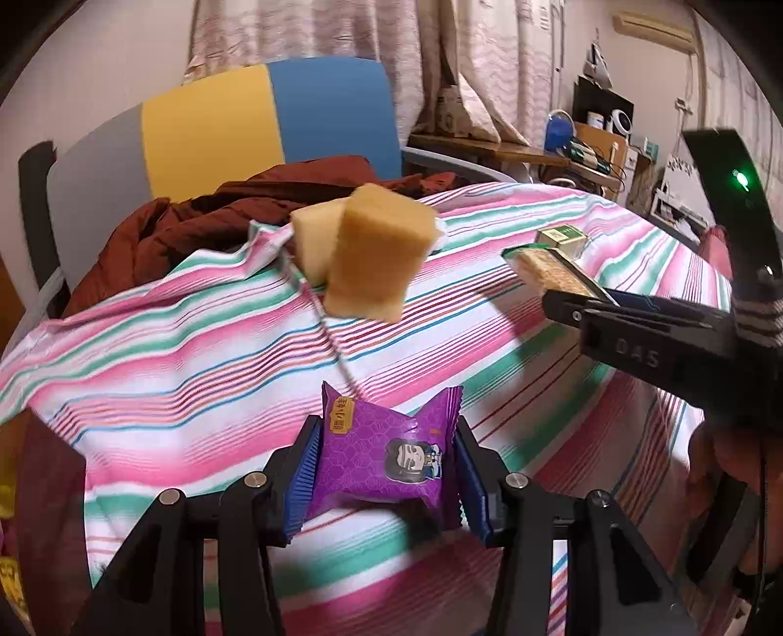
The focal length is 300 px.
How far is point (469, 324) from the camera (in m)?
0.197
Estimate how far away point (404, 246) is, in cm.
16.5
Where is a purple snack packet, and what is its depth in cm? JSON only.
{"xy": [381, 456], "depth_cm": 9.4}
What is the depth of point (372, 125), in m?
0.747
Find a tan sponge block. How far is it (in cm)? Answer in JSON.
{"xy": [387, 235], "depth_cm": 16.0}
